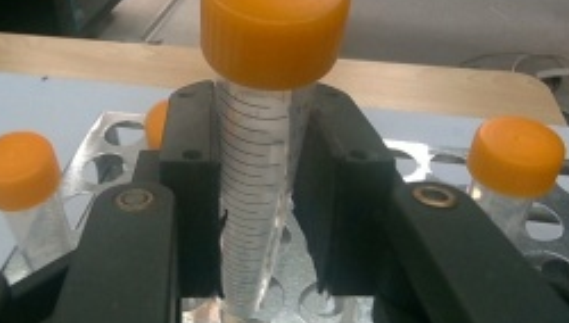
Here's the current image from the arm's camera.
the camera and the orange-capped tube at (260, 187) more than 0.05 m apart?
Yes.

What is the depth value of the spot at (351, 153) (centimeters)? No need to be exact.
Maybe 8 cm.

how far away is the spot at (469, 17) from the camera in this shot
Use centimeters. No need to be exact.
I'd say 204 cm.

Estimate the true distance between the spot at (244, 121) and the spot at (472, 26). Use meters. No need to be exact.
About 2.09 m apart.

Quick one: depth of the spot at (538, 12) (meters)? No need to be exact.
Roughly 2.08 m.

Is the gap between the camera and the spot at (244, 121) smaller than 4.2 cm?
No.

